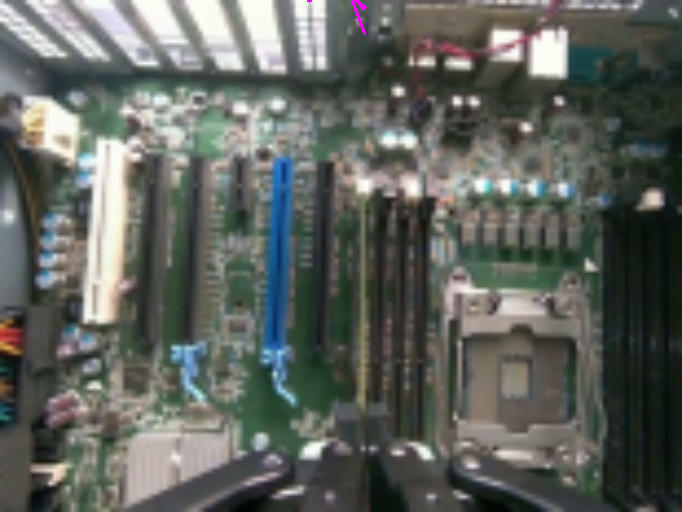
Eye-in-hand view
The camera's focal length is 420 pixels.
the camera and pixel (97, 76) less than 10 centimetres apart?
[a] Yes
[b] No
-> b
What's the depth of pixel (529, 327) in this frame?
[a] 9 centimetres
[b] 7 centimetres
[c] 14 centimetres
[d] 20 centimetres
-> d
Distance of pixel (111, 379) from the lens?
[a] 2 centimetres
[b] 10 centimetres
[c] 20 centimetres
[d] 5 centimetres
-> c
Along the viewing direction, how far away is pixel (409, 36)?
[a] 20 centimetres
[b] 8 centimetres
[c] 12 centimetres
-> a
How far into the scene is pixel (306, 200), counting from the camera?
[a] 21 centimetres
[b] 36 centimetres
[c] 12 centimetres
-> a
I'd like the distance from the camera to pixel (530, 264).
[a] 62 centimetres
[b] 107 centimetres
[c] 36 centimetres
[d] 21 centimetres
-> d
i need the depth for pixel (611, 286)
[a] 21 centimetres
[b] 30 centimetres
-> a
